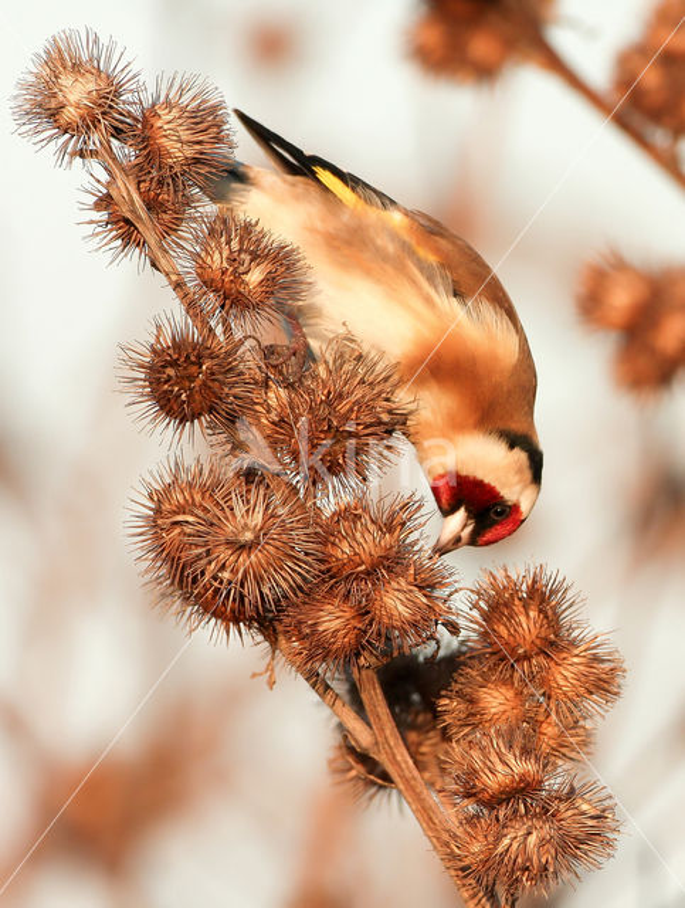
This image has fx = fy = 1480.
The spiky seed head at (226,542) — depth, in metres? Approx. 0.284 metres.
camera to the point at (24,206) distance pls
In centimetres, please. Approx. 35.7 centimetres.
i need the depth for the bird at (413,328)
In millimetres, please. Approx. 343 millimetres.
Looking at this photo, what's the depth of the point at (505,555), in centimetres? Approx. 34.8 centimetres.
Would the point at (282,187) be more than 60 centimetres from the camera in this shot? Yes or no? No.
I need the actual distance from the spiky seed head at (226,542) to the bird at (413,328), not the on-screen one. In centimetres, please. Approx. 8.4 centimetres.
